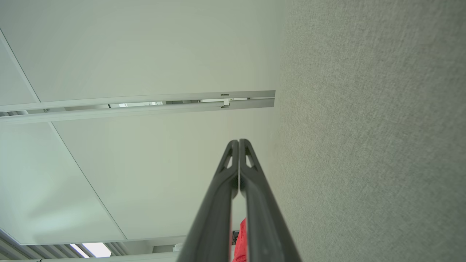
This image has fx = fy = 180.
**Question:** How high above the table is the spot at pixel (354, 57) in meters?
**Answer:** 0.000

